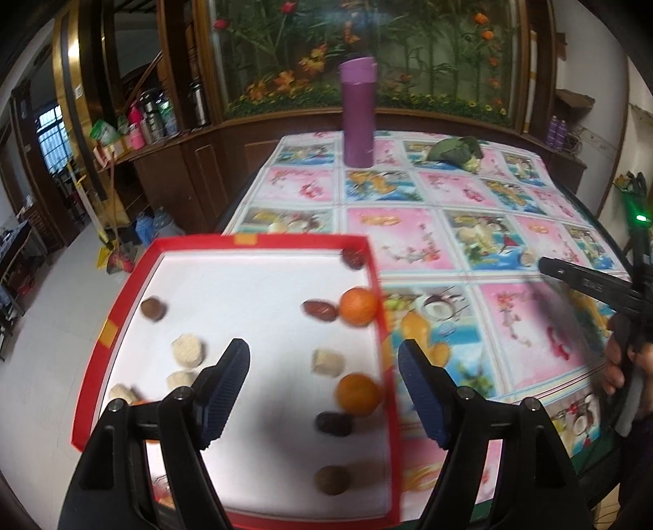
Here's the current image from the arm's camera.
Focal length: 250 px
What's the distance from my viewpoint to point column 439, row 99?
I'd say 102.7 cm.
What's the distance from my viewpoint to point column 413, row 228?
I'd say 31.7 cm.
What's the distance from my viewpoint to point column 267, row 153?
I'd say 127.7 cm.
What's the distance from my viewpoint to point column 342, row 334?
I'd say 20.9 cm.
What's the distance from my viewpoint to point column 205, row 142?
I'd say 116.1 cm.
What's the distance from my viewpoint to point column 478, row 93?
I'd say 95.5 cm.
